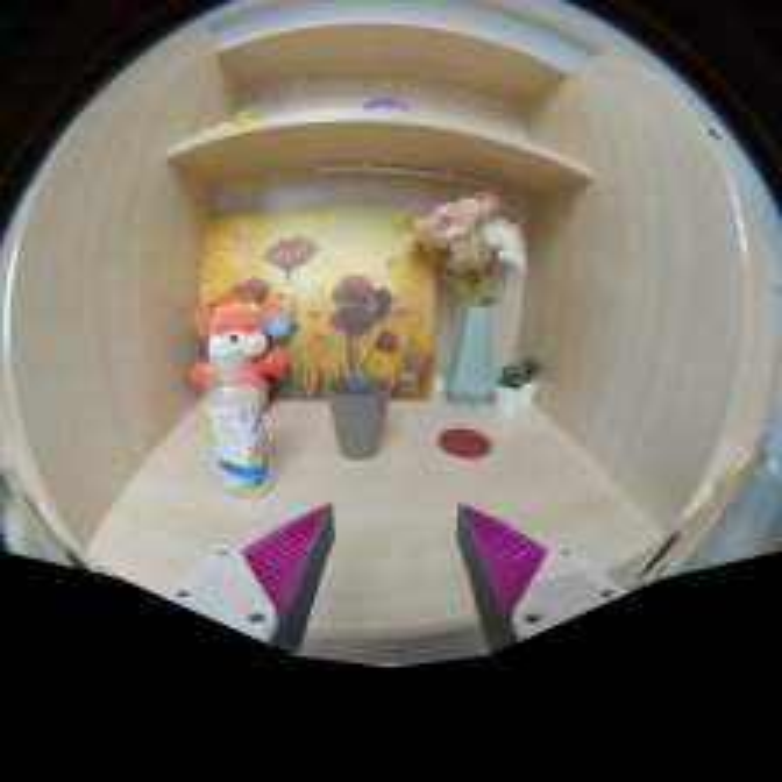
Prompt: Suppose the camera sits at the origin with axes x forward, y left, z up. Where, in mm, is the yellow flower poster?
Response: (571, 107, 185)

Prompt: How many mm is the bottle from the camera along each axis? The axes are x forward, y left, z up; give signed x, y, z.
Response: (298, 165, -48)

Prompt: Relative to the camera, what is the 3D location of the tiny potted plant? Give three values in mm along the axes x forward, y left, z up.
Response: (575, -253, 22)

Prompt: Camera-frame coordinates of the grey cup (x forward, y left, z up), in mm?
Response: (396, 40, -40)

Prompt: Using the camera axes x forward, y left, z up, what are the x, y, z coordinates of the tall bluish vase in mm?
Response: (560, -153, 80)

